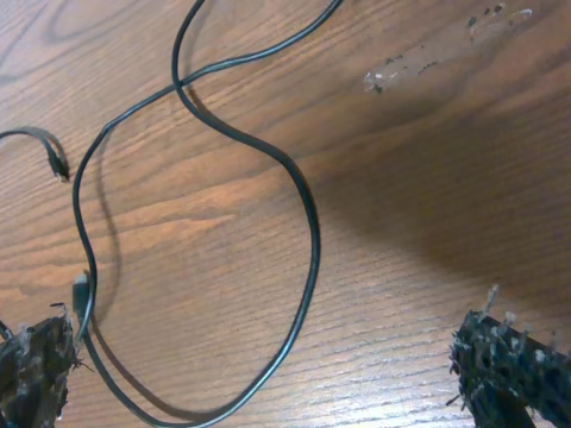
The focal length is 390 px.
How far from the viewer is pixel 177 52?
27.6cm

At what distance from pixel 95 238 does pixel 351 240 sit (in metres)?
0.190

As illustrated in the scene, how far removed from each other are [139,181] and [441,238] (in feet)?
0.656

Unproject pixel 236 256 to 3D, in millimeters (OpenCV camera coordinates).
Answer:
(-30, 25, 229)

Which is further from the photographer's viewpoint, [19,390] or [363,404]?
[363,404]

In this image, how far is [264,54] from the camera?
24.8 cm

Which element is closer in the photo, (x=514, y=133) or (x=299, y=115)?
(x=514, y=133)

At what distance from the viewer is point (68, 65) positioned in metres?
0.330

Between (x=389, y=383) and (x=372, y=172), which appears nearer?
(x=389, y=383)

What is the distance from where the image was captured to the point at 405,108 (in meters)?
0.207

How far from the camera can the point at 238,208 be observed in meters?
0.235

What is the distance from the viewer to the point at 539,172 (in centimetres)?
17.9

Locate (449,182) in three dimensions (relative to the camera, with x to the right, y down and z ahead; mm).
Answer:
(78, -15, 192)

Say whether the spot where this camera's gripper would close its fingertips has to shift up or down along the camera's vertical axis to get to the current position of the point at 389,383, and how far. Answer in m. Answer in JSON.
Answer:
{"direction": "down", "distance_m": 0.045}

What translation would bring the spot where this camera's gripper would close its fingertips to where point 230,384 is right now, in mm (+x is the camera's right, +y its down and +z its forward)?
(-24, 62, 121)

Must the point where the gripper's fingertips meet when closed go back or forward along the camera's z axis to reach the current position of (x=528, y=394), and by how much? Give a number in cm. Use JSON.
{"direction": "back", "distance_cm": 1.9}

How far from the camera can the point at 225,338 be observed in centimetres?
22.2

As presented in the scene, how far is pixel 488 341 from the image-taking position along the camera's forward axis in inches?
3.42

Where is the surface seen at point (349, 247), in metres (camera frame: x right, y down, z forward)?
(0.033, 0.018, 0.205)

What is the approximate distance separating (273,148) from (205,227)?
6.5 centimetres

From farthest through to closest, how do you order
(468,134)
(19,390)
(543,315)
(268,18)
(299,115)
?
(268,18) > (299,115) > (468,134) > (543,315) > (19,390)

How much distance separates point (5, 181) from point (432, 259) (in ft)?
1.198

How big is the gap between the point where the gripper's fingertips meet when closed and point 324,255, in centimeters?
11.8

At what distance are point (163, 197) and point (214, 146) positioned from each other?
0.166 feet

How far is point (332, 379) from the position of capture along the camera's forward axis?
7.71 inches

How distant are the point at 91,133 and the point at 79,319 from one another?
0.478 ft

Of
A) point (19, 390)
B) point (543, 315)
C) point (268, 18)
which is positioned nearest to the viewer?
point (19, 390)
